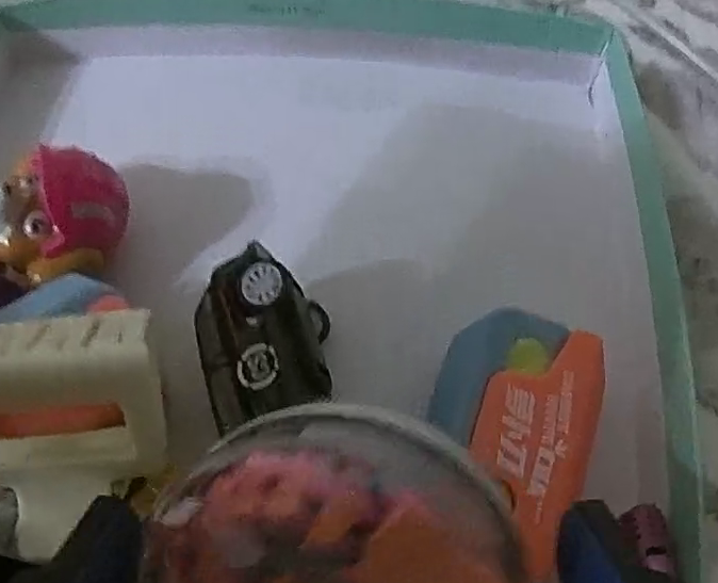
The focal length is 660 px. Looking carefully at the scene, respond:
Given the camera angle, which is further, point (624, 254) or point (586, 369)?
point (624, 254)

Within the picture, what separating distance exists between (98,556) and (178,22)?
19.2cm

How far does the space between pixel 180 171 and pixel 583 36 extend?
14.7cm

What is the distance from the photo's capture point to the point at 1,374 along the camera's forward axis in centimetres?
11.6

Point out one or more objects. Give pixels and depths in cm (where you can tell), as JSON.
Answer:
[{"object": "cream toy", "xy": [77, 397], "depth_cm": 12.2}, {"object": "blue-orange toy", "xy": [533, 417], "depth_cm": 15.0}, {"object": "black toy car", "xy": [256, 339], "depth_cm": 14.4}, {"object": "clear ball", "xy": [331, 579]}, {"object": "teal-rimmed white tray", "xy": [646, 172], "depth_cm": 18.5}]

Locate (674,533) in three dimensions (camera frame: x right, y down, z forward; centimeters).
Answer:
(7.8, 5.8, 14.1)

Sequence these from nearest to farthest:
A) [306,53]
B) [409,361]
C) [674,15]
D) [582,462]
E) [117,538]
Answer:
[117,538] → [582,462] → [409,361] → [306,53] → [674,15]

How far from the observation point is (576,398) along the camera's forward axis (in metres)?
0.153

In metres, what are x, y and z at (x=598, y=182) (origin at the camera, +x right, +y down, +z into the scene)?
(0.080, -0.037, 0.209)

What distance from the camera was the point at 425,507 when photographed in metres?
0.093

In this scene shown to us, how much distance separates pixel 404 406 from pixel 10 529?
105mm

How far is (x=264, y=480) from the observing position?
0.315ft

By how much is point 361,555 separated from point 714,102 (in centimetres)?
24.1

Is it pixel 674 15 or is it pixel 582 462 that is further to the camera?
pixel 674 15

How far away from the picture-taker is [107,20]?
0.708 feet

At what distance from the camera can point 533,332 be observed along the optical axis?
0.162 metres

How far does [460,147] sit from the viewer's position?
0.212 metres

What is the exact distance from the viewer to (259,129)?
0.699ft
